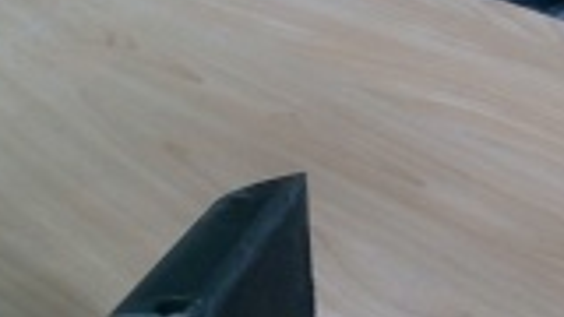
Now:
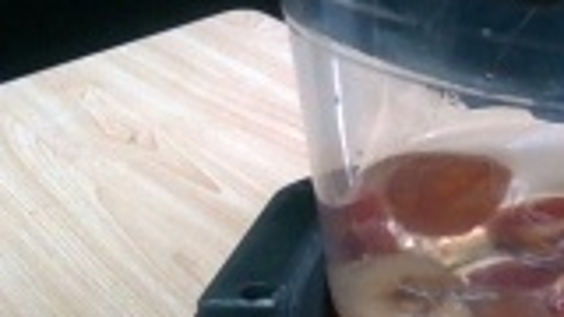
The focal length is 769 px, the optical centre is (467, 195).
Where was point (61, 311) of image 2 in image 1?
[59, 205]
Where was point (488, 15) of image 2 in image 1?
moved
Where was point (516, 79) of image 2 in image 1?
moved
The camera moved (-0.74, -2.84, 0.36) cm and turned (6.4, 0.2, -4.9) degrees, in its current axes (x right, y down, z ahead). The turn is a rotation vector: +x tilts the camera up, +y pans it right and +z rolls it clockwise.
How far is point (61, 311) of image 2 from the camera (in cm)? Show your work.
In image 1: (59, 205)
Lens distortion: small
Corrected for the turn = (59, 205) rotated by (-6.4, -0.2, 4.9) degrees = (50, 256)
Disparity in y = 256 − 311 = -55 px
Pixels from centre = 256 − 195 = 61 px
Depth = (focal length × move down − pixels from centre × move ahead) ÷ disparity = (769 × (-2.84) − 61 × 0.36) ÷ (-55) = (-2183.96 − 21.96) ÷ (-55) = -2205.92 ÷ (-55) = 40.1 cm
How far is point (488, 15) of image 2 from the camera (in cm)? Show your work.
In image 1: it moved, so can't triangulate
Depth ≈ 5.8 cm
